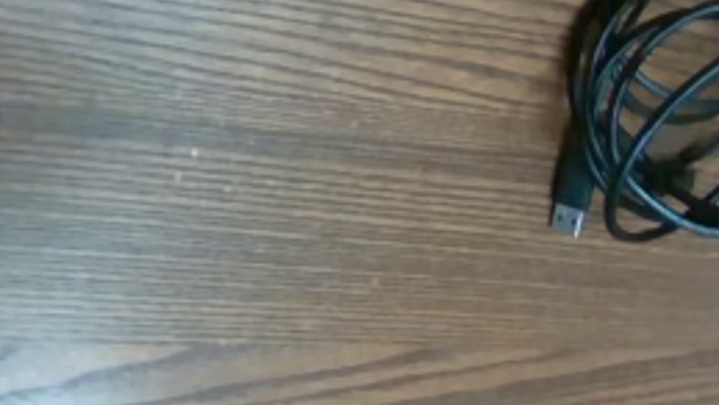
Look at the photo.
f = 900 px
<question>Let me know the depth of point (378, 159). Use a full sentence.</question>
<answer>The camera sees point (378, 159) at a depth of 14.4 inches.</answer>
<question>What's the distance to point (176, 262) from the camera position? Use a full sentence.</question>
<answer>From the viewpoint of this photo, point (176, 262) is 13.5 inches away.</answer>
<question>Estimate depth: point (700, 228). Use a full sentence.</question>
<answer>Point (700, 228) has a depth from the camera of 14.7 inches.</answer>
<question>What depth does the camera see point (517, 134) at? Use a full sentence.</question>
<answer>The depth of point (517, 134) is 15.3 inches.</answer>
<question>How far do you reckon point (176, 262) is from point (517, 134)? Use a full sentence.</question>
<answer>The segment joining point (176, 262) and point (517, 134) has a length of 6.0 inches.</answer>
<question>Let me know the depth of point (714, 289). Use a full sentence.</question>
<answer>From where the picture was taken, point (714, 289) is about 18.2 inches away.</answer>
<question>How far off is point (323, 31) from whoever took this picture? Use a full sentence.</question>
<answer>The distance from the camera to point (323, 31) is 13.4 inches.</answer>
<question>Depth to point (359, 331), please. Use a full sentence.</question>
<answer>The scene depth at point (359, 331) is 15.2 inches.</answer>
